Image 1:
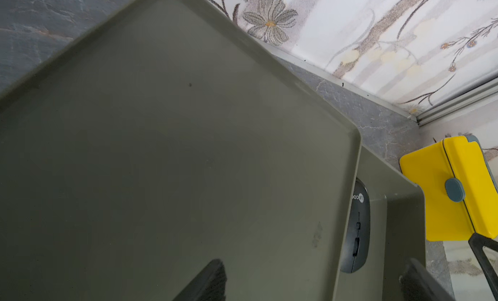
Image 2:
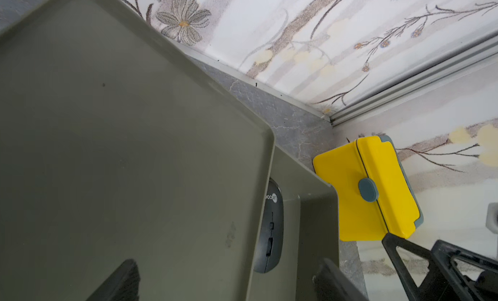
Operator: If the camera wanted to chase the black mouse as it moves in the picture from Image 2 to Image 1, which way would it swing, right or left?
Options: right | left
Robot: right
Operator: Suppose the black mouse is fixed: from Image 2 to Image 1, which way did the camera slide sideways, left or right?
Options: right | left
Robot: left
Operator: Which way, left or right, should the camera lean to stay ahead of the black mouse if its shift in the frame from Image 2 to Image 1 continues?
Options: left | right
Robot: right
